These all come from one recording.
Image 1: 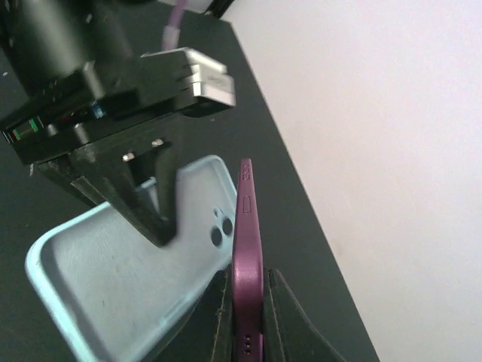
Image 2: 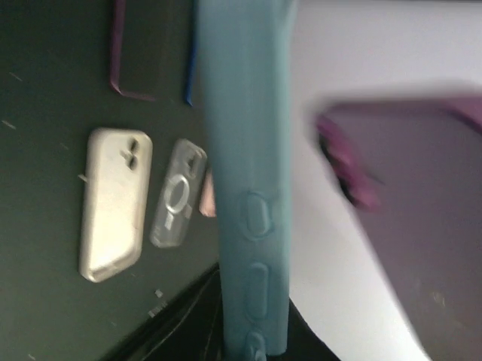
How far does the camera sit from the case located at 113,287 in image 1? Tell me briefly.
About 5.7 inches.
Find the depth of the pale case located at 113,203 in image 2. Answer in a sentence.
Its depth is about 12.0 inches.
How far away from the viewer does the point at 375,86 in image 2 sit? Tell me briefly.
Around 27.0 inches.
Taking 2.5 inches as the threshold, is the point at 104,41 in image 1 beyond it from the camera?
Yep
